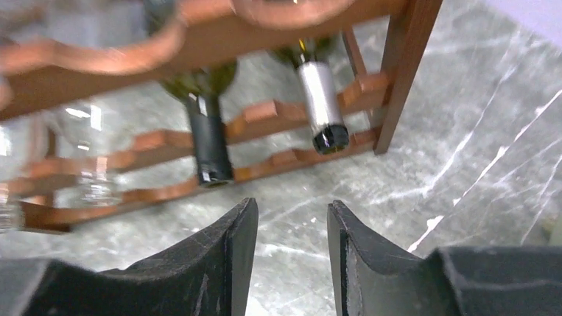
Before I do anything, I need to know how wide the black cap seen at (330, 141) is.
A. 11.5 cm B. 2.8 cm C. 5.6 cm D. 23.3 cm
B.
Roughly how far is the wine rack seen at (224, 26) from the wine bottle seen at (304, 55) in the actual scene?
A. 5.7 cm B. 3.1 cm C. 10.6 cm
C.
